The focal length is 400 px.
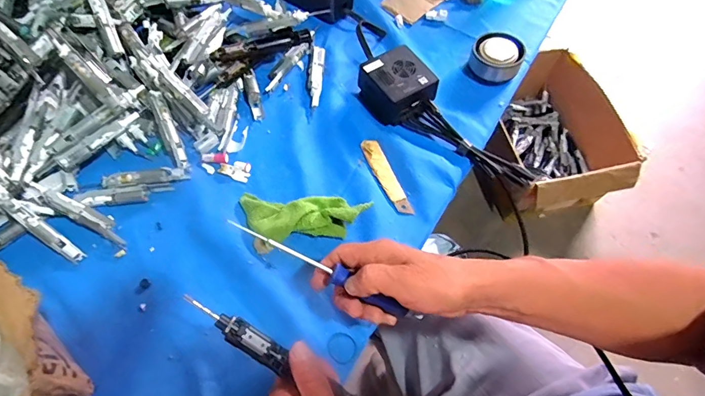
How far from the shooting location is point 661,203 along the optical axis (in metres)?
1.18

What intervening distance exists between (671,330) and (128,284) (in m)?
0.50

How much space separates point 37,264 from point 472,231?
94.6 centimetres

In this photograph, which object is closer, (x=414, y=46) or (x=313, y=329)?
(x=313, y=329)

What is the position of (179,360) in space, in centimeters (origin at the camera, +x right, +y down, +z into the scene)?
(-16.9, 15.9, 37.3)

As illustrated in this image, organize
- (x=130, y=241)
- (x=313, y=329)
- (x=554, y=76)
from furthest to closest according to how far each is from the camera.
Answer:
(x=554, y=76) > (x=130, y=241) > (x=313, y=329)

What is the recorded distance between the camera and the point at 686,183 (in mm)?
1203

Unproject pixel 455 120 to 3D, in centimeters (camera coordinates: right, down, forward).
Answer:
(13.1, -9.8, 52.8)

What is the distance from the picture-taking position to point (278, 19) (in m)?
0.56

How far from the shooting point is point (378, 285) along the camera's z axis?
31.3 centimetres

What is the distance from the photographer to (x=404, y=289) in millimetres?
307

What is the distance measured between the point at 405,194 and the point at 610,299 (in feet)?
0.73

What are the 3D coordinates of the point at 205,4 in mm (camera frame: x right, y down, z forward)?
(-220, -288, 599)

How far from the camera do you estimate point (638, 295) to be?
334 millimetres

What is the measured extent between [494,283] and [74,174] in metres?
0.48

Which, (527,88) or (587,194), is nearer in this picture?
(587,194)

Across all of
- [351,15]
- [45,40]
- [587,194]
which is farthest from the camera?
[587,194]

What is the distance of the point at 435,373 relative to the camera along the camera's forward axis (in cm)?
51.3

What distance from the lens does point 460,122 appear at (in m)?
0.53

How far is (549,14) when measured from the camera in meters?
0.63

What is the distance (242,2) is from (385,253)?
0.45 metres

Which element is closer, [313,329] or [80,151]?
[313,329]

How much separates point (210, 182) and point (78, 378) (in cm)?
24.0
